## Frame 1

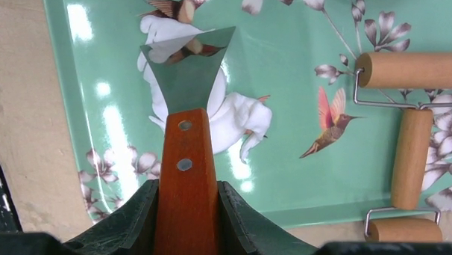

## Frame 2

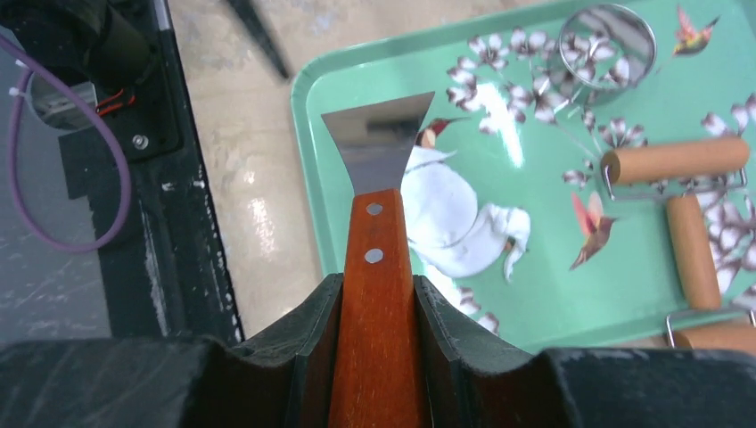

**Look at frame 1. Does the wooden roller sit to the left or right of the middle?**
right

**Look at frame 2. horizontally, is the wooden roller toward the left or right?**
right

